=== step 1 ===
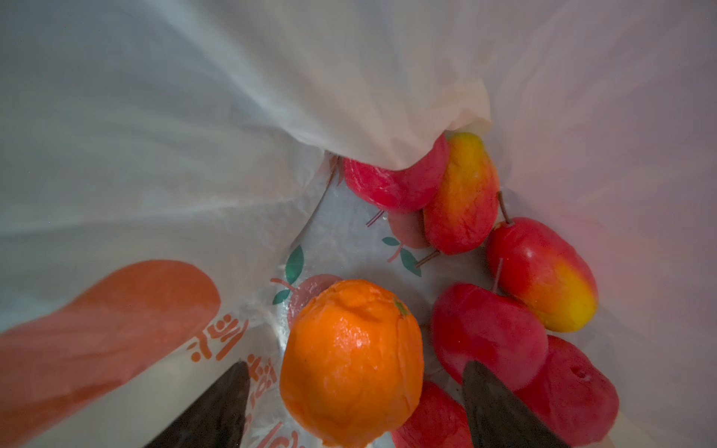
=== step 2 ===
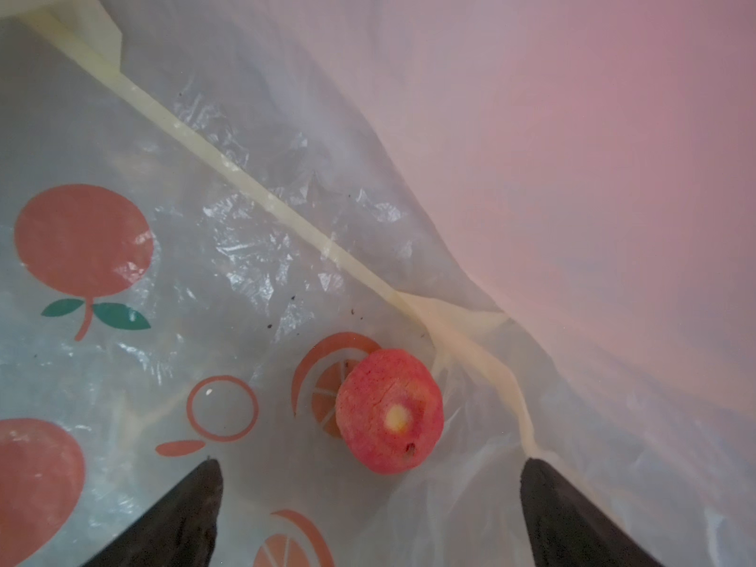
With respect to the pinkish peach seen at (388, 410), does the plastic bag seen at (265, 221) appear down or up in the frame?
up
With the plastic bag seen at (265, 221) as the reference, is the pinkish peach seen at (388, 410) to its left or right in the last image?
right
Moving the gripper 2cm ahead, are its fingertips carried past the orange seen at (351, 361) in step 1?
yes
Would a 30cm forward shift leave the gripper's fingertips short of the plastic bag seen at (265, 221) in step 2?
no
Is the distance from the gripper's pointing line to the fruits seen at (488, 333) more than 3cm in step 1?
yes
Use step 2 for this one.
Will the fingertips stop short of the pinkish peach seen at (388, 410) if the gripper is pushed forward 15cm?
no
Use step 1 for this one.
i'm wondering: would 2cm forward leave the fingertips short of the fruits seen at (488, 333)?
yes
